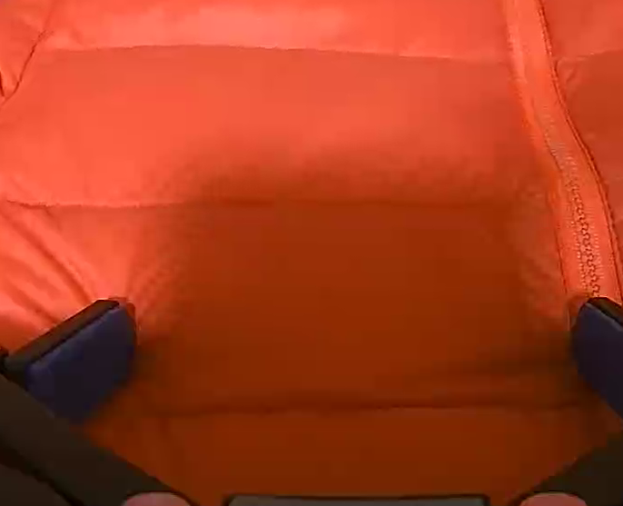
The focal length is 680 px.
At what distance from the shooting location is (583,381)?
12.8cm

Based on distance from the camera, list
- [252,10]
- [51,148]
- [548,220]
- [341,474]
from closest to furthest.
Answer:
[341,474]
[548,220]
[51,148]
[252,10]

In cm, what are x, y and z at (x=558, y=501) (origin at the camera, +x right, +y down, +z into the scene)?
(2.5, 2.6, 6.4)

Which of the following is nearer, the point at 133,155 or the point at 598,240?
the point at 598,240

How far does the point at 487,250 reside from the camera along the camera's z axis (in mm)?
142

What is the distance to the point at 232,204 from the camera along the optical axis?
0.155 m

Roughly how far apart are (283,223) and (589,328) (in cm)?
6.9

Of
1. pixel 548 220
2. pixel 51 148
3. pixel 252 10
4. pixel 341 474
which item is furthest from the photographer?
pixel 252 10

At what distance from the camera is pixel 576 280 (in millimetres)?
137

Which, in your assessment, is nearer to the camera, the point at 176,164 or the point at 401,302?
the point at 401,302

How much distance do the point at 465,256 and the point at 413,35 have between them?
0.083 meters

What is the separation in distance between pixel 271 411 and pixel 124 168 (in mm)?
70

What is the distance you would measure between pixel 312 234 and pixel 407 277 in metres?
0.023

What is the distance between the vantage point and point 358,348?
13.4 centimetres

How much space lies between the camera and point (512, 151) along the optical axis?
15.9 centimetres

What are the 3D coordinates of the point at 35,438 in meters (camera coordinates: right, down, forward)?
(-0.033, 0.023, 0.075)

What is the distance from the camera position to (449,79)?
181mm

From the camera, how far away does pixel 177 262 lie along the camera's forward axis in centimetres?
14.6

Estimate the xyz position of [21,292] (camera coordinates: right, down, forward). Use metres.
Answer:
(-0.063, 0.010, 0.140)

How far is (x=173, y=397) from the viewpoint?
134 millimetres

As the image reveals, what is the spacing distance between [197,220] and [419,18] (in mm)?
99

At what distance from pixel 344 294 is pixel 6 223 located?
0.082 m
